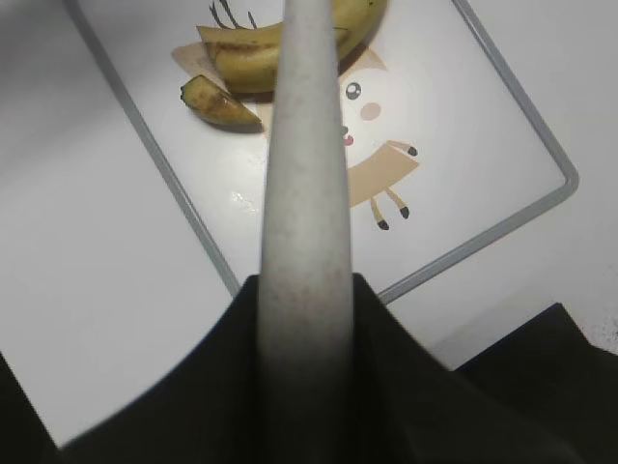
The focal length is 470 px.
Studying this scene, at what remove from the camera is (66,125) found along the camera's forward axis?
12.43 inches

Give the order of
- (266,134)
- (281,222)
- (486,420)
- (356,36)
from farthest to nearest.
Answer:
(266,134) > (356,36) > (281,222) > (486,420)

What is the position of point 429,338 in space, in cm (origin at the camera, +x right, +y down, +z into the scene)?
(7.4, 7.8, 29.7)

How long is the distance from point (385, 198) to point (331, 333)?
21.4 cm

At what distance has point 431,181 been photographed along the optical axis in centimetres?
29.6

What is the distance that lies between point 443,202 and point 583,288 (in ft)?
0.327

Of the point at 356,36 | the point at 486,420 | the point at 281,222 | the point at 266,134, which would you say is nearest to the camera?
the point at 486,420

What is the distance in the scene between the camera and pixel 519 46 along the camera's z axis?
300 millimetres

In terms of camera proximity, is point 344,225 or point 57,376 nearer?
point 344,225

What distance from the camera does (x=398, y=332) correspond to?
90 mm

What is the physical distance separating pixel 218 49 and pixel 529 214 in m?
0.210

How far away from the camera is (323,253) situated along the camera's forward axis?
0.091 metres

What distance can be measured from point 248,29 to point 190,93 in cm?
5.8

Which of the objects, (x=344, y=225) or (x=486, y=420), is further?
(x=344, y=225)

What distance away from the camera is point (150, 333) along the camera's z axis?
1.012 ft

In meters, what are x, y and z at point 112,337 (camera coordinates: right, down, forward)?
(-0.129, 0.080, 0.310)

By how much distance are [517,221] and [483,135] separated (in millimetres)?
57

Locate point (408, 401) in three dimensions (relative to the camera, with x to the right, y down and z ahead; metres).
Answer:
(0.014, 0.026, 0.066)

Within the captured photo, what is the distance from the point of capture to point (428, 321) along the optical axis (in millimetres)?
298

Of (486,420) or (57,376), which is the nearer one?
(486,420)

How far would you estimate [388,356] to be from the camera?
0.263ft

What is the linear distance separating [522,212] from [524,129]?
0.051 meters

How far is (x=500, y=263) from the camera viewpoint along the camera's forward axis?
11.68 inches
